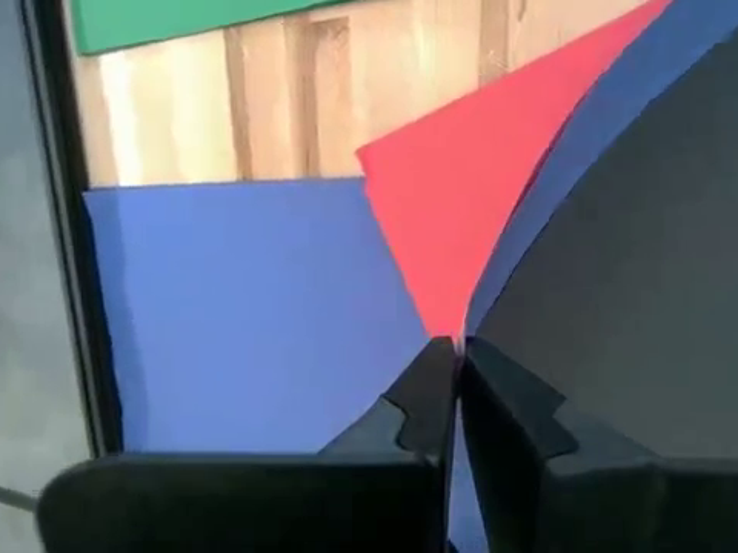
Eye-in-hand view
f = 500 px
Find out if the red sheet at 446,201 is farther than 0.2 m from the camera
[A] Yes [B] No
A

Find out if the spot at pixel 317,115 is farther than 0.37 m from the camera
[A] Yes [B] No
B

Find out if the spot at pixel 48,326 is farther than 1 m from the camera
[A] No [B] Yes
A

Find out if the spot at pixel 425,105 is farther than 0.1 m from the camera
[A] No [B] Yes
B

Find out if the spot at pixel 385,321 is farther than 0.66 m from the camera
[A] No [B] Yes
A

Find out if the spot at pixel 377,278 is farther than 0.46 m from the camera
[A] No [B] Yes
A

